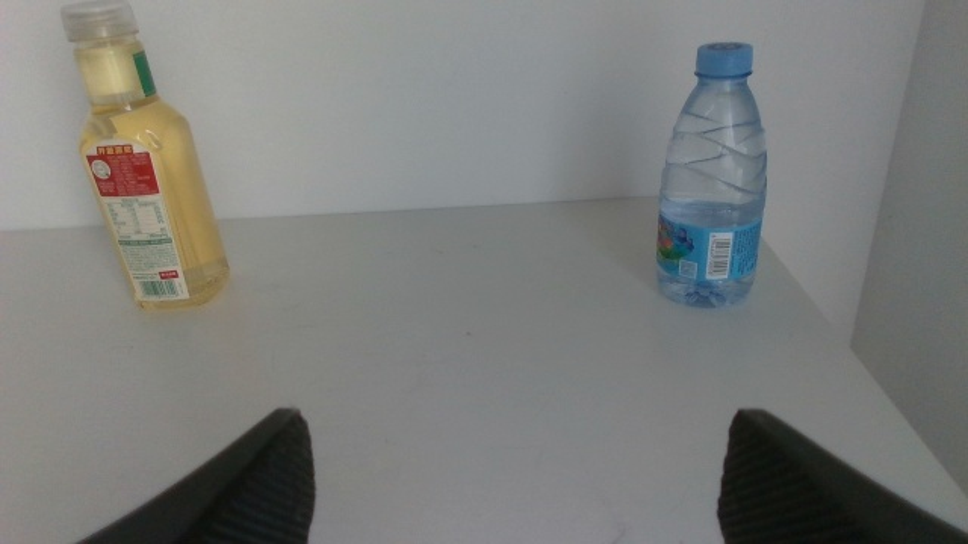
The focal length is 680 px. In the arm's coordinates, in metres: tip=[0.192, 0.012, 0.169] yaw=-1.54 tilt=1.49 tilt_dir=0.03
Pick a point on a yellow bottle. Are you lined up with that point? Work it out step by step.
Yellow bottle: pixel (148, 180)
Spot straight below the gripper: below the picture
Gap right in the picture ≈ -0.231 m
Gap up in the picture ≈ 0.340 m
Picture right, in the arm's axes = (cos(yaw), sin(yaw)) = (cos(-1.54), sin(-1.54)) = (0.031, -1.000)
Picture up, in the arm's axes = (-sin(yaw), cos(yaw)) = (1.000, 0.031)
Move = gap right × picture right + gap up × picture up = -0.231 × (0.031, -1.000) + 0.340 × (1.000, 0.031) = (0.333, 0.242) m
Goal = tip + move = (0.192, 0.012) + (0.333, 0.242) = (0.525, 0.254) m
Length of the move = √(0.333² + 0.242²) = 0.412 m
Lined up (within 0.02 m)? 0.412 ≥ 0.02, so no
